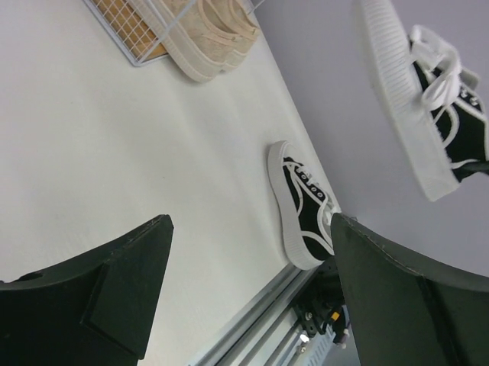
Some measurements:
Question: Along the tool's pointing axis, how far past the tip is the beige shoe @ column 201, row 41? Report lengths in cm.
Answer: 34.9 centimetres

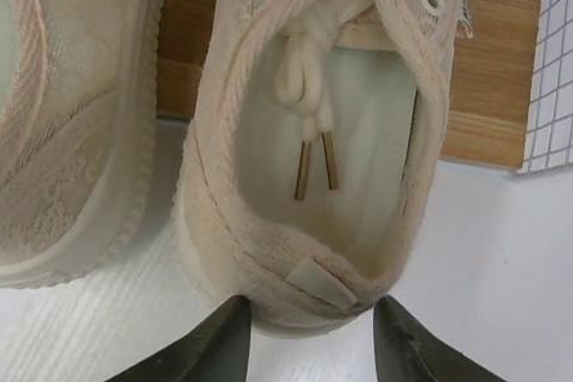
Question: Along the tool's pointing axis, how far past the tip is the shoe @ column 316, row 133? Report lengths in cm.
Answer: 2.9 centimetres

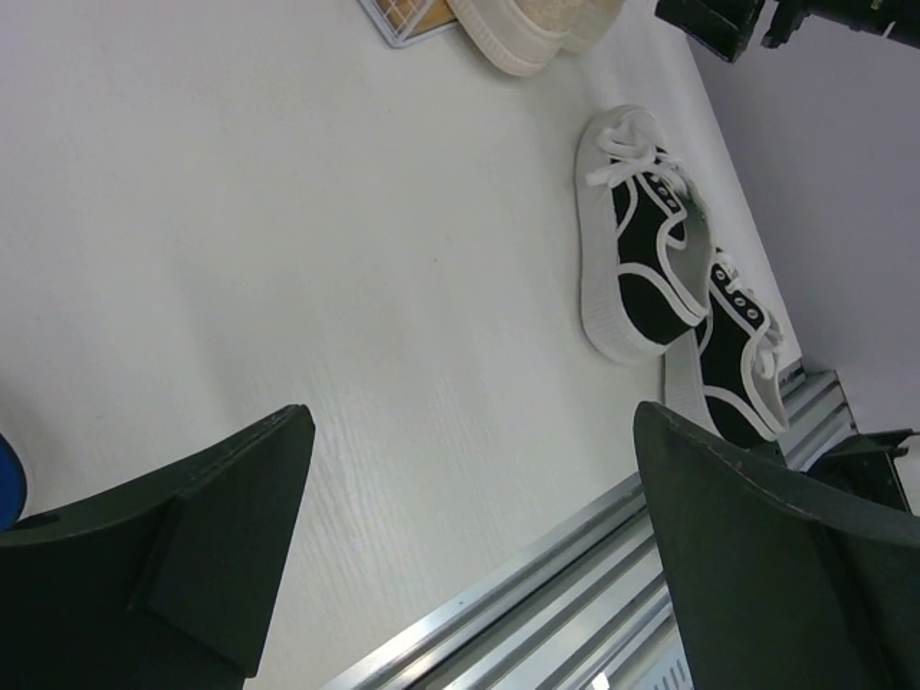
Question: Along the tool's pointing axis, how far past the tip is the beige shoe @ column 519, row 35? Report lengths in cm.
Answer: 36.6 centimetres

